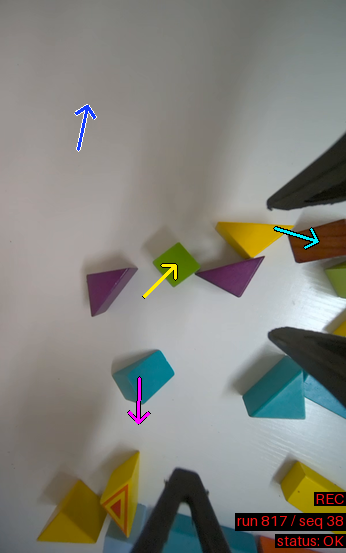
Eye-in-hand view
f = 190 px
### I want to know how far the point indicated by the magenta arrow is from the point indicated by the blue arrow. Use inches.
About 14.0 inches.

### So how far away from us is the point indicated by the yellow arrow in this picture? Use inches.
About 7.1 inches.

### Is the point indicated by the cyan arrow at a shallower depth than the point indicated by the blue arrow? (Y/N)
Y.

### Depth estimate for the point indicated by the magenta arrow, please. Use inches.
About 7.9 inches.

